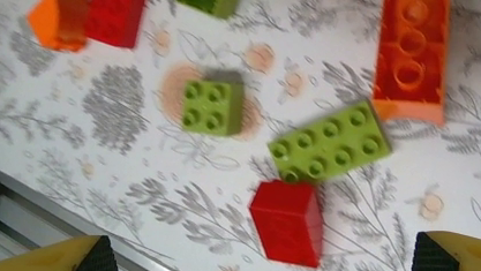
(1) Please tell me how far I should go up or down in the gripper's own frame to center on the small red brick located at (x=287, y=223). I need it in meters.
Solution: Down by 0.094 meters.
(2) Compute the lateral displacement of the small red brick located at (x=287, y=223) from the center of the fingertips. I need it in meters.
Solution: Right by 0.014 meters.
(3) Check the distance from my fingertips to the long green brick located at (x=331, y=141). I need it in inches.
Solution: ~6.2 inches.
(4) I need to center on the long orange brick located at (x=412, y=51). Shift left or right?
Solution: Right.
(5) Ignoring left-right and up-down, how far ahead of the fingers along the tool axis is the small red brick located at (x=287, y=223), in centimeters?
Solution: ~11.2 centimeters.
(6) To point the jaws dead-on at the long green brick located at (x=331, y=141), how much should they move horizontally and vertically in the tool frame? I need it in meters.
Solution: Right by 0.039 meters; down by 0.061 meters.
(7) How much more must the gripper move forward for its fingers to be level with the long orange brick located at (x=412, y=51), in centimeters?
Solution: ~13.1 centimeters.
